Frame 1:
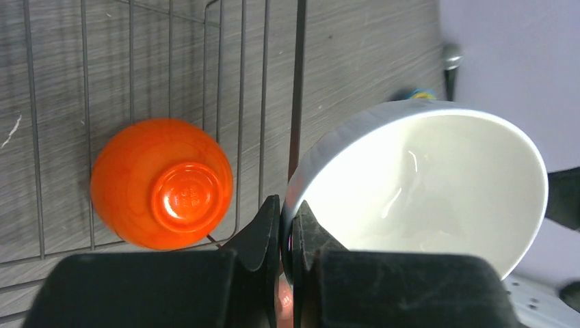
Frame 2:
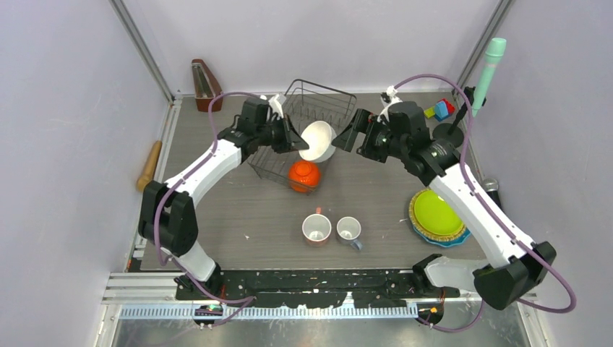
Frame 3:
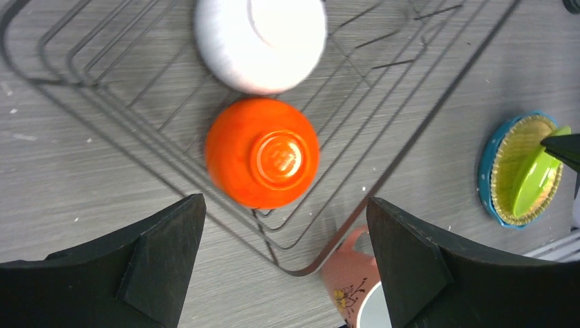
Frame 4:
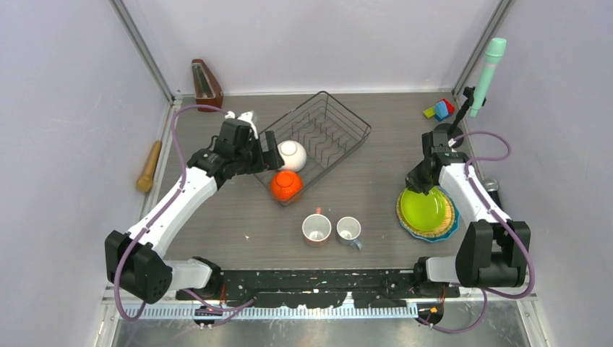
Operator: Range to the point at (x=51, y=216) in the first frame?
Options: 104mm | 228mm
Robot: 228mm
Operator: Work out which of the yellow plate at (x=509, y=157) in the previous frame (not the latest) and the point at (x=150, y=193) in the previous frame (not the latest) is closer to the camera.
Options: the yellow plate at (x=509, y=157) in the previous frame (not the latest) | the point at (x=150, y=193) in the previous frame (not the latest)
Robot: the point at (x=150, y=193) in the previous frame (not the latest)
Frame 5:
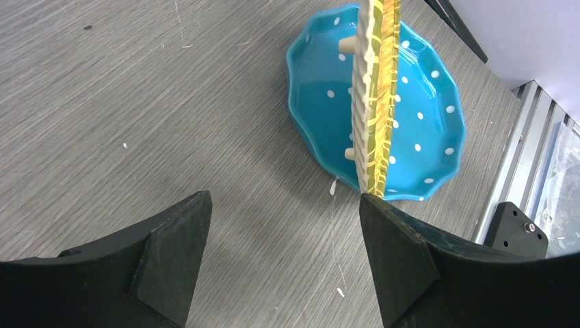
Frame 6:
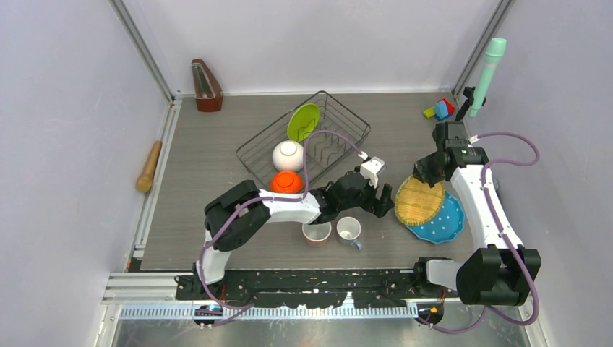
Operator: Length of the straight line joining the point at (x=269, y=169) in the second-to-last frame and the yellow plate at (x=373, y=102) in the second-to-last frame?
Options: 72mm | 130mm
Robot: 130mm
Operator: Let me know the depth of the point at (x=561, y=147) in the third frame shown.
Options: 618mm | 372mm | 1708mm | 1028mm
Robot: 372mm
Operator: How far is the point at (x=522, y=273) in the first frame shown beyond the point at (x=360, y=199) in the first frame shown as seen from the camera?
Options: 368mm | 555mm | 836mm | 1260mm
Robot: 555mm
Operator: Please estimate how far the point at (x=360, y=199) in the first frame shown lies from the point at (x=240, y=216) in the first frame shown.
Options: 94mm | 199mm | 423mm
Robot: 199mm
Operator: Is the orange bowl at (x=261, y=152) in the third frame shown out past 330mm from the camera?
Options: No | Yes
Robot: No
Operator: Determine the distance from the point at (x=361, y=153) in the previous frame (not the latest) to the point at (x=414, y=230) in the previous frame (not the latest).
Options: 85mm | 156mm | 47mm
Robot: 47mm
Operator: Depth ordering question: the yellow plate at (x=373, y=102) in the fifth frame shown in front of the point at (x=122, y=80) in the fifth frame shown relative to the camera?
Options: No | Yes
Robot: Yes
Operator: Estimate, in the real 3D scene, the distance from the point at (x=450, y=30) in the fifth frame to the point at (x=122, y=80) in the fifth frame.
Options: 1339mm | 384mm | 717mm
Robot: 384mm
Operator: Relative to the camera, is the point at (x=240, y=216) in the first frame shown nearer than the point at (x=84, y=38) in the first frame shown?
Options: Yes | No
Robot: No
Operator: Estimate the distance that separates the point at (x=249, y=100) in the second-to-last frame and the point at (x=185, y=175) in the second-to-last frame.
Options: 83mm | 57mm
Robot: 83mm
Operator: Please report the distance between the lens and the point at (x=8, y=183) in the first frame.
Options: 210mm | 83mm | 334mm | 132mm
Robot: 210mm
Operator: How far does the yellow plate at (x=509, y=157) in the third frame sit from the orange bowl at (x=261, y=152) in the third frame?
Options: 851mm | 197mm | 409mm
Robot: 409mm
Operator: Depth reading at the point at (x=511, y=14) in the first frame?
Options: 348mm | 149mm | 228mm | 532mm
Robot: 532mm
